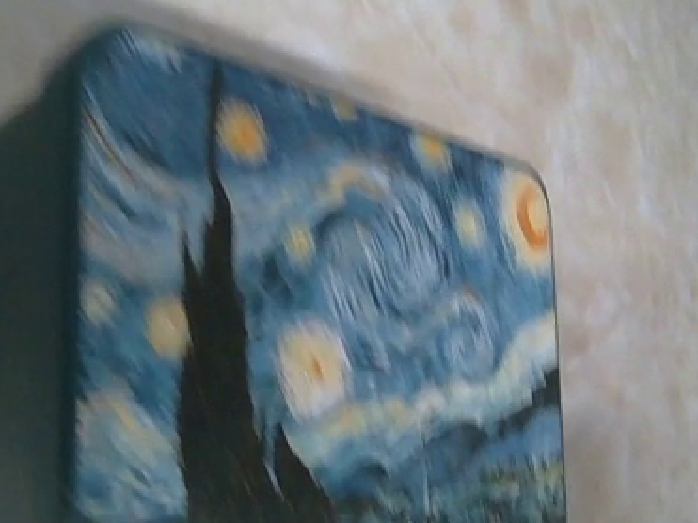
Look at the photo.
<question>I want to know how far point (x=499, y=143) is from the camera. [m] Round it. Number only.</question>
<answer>0.39</answer>
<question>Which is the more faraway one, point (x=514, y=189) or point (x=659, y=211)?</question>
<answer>point (x=659, y=211)</answer>
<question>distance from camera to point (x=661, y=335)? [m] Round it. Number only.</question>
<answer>0.51</answer>
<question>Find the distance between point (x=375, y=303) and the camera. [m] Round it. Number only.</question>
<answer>0.19</answer>
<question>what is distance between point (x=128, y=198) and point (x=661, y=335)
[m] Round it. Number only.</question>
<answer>0.45</answer>
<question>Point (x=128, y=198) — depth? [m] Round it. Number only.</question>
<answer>0.14</answer>
